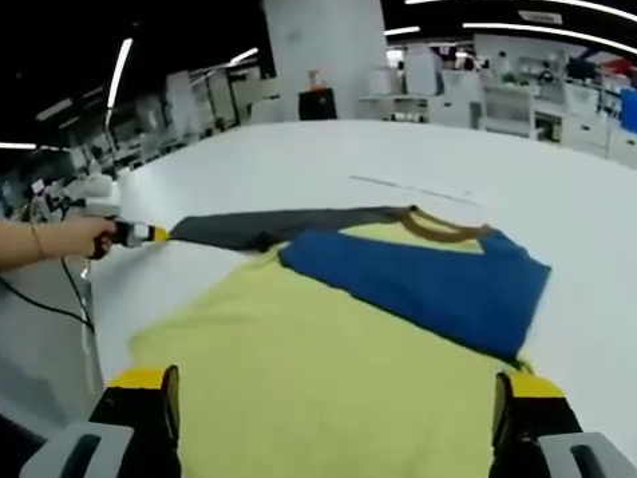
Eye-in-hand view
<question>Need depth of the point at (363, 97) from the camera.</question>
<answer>Approximately 104.7 in</answer>
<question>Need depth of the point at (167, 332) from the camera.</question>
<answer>Approximately 11.3 in</answer>
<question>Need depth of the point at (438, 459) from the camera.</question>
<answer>Approximately 5.3 in</answer>
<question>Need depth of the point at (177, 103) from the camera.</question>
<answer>Approximately 181.8 in</answer>
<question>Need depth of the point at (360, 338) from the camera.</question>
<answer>Approximately 9.7 in</answer>
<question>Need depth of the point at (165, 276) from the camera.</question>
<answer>Approximately 15.6 in</answer>
